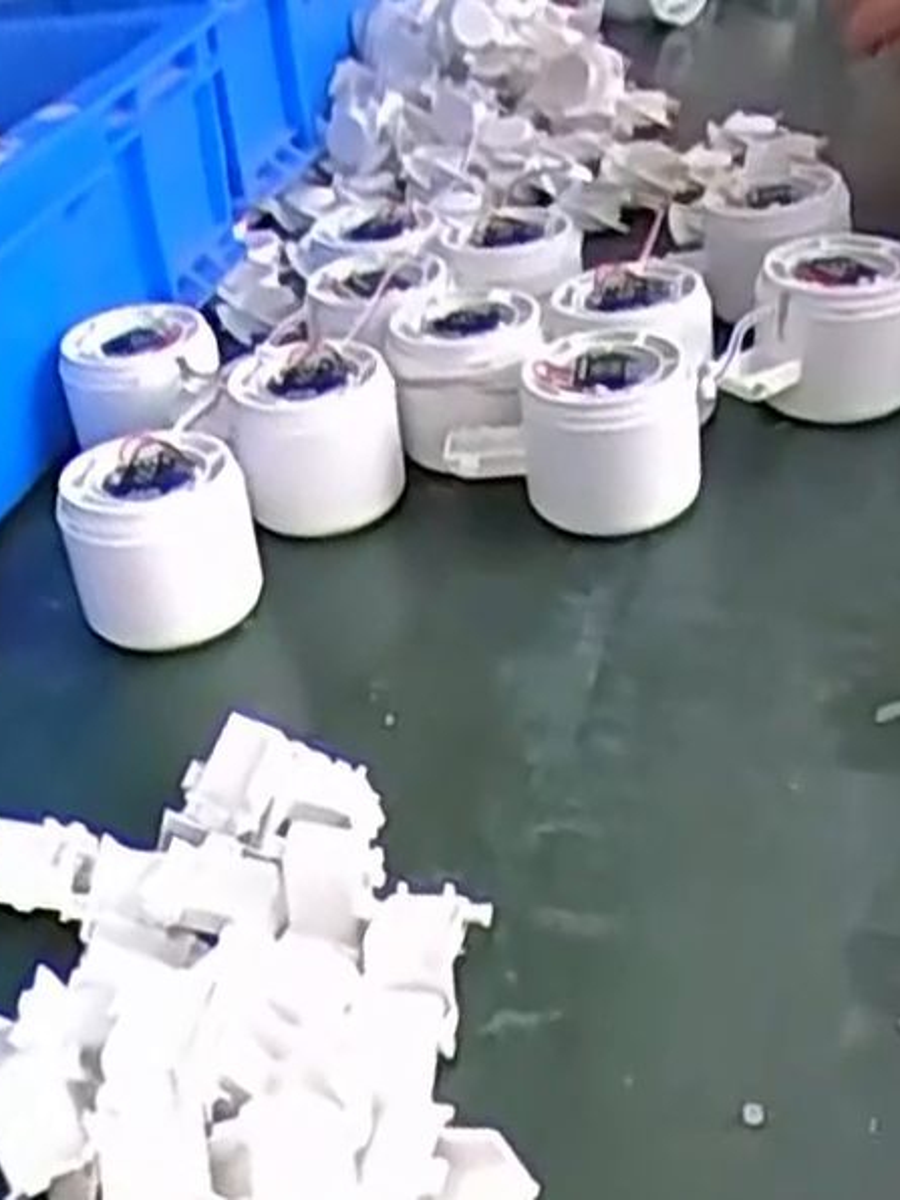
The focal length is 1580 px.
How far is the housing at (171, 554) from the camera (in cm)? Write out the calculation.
Opposite edges: (163, 430), (163, 652)
True size ≈ 7.1 cm
Apparent size = 652 - 430 = 222 px
Depth = focal length * true size / apparent size = 1580 * 7.1 / 222 = 50.5 cm
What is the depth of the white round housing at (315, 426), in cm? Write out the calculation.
Opposite edges: (326, 338), (326, 537)
True size ≈ 7.0 cm
Apparent size = 537 - 338 = 199 px
Depth = focal length * true size / apparent size = 1580 * 7.0 / 199 = 55.6 cm
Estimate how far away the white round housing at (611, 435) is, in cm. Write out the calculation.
Opposite edges: (611, 330), (611, 538)
True size ≈ 7.0 cm
Apparent size = 538 - 330 = 208 px
Depth = focal length * true size / apparent size = 1580 * 7.0 / 208 = 53.2 cm
